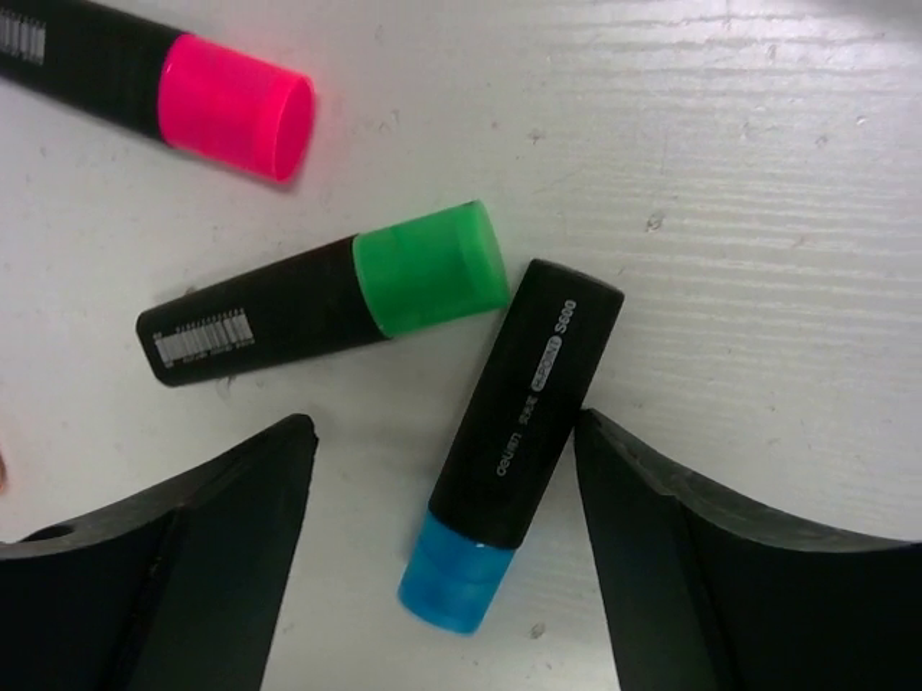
Would a person carrying the pink cap located at column 235, row 108 over to the green highlighter located at column 424, row 272 have to move it toward the right or the left side of the photo? Answer in JSON.
Answer:
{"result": "right"}
To be placed on the green highlighter located at column 424, row 272, does the pink cap located at column 235, row 108 have to go down or up in the frame? Answer in JSON.
Answer:
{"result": "down"}
Would the fingertips stop short of being level with the pink cap located at column 235, row 108 if the gripper moved 10 centimeters the way it points? Answer in JSON.
Answer:
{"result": false}
